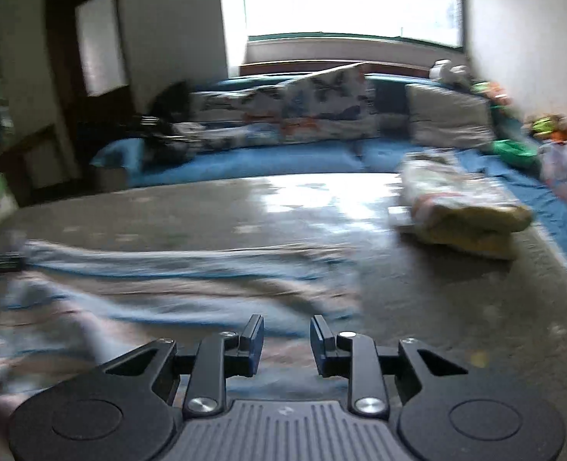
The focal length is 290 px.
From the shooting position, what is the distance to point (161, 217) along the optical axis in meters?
0.385

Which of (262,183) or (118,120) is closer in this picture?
(262,183)

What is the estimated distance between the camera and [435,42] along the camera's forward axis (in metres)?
1.984

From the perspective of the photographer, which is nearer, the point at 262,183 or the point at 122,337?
the point at 122,337

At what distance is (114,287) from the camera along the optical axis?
268 mm

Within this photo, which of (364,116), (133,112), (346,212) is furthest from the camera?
(133,112)

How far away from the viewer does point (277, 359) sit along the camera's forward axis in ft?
0.632

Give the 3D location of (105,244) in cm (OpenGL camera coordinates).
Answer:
(-24.8, -1.5, -34.4)

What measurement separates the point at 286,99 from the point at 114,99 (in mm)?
1543

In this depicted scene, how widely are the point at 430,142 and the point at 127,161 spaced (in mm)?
1671

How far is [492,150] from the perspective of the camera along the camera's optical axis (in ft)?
4.436

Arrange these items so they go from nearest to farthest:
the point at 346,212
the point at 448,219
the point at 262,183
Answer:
the point at 448,219
the point at 346,212
the point at 262,183

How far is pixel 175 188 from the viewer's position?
45.6cm

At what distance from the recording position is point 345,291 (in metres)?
0.243

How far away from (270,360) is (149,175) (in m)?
1.384

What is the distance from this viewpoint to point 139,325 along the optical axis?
0.227 metres

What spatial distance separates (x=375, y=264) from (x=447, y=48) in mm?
2830

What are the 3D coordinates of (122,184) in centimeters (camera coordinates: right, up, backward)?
(-81.2, 24.6, -126.9)

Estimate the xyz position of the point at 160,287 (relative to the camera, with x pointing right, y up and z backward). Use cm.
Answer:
(-12.4, -5.5, -26.4)

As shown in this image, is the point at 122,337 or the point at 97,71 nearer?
the point at 122,337

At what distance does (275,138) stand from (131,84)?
4.210 ft

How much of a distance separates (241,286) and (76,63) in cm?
290.2

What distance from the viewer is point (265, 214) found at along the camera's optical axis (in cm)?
36.4
